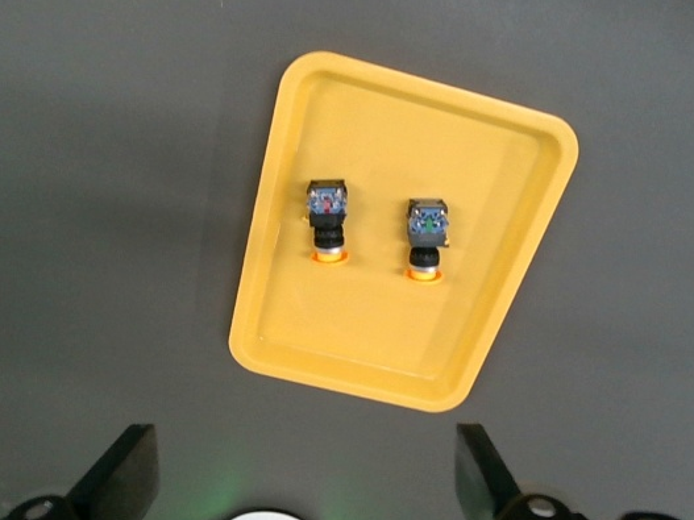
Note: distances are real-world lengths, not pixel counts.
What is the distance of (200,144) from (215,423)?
34.0 centimetres

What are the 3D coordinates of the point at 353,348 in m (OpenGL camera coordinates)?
(0.007, -0.098, -0.565)

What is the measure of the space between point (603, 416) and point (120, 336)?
1.855 feet

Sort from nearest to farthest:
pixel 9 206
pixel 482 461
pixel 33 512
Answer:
pixel 33 512
pixel 482 461
pixel 9 206

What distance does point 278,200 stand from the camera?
18.88 inches

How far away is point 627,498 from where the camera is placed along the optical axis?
0.656m

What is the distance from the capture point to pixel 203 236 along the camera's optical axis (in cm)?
51.2

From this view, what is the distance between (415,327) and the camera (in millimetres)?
553

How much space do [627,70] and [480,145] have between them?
13.6 centimetres

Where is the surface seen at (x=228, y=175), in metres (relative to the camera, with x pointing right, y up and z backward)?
(-0.114, 0.081, -0.486)

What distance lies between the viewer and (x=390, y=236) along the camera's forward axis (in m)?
0.508

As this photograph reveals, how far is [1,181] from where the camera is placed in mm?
490

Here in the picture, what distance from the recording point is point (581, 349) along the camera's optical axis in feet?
1.847

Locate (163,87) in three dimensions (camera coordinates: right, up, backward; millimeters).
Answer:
(-165, 155, -452)

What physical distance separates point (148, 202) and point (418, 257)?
10.62 inches

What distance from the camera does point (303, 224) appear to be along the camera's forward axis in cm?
50.3

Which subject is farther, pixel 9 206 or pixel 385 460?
pixel 385 460

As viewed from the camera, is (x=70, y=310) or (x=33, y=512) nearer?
(x=33, y=512)

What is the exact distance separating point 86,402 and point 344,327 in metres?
0.333

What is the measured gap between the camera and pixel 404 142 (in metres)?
0.469

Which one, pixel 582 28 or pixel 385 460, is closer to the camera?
pixel 582 28

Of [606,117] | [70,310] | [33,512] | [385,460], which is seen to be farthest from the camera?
[385,460]

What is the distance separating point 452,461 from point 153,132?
51.1cm
